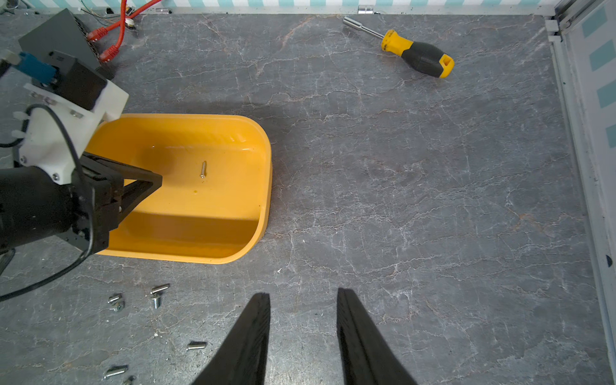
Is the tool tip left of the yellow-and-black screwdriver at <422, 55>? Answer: yes
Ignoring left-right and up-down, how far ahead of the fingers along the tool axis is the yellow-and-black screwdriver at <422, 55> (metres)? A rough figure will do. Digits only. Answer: 0.30
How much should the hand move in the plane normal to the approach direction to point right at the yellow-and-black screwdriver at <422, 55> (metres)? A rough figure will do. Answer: right by 0.17; up by 0.11
